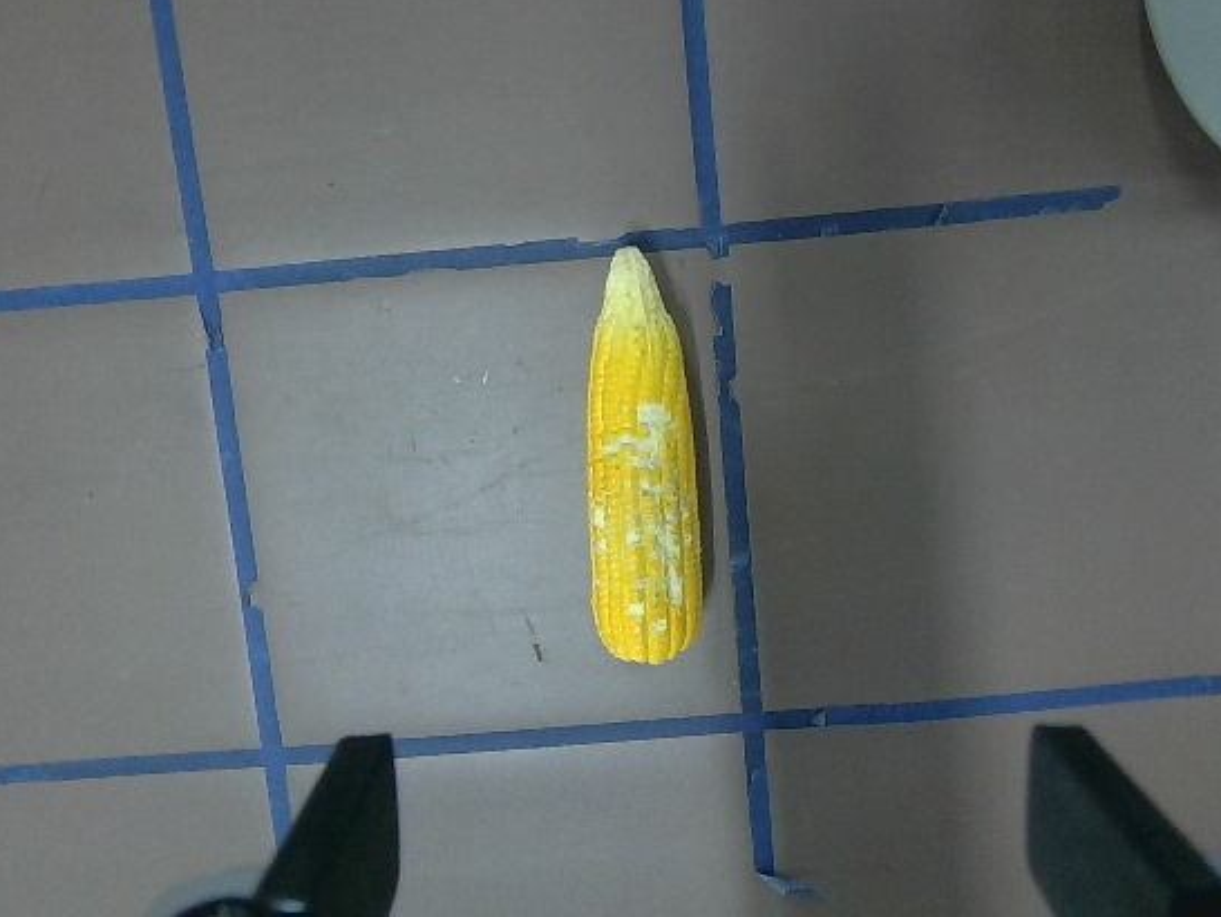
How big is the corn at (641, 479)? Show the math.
Physical size ~ 17.9 cm
Endpoints: (631, 248), (650, 662)
Size in the image = sqrt((650 - 631)**2 + (662 - 248)**2) = 414 px
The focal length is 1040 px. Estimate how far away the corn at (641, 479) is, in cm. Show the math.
Distance from the camera = focal length * physical size / size in the image = 1040 * 17.9 / 414 = 45.0 cm
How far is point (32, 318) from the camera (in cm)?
48.3
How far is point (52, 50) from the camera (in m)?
0.464
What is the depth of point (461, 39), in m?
0.459
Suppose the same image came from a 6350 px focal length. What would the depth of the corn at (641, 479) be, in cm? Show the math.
Distance from the camera = focal length * physical size / size in the image = 6350 * 17.9 / 414 = 274.6 cm
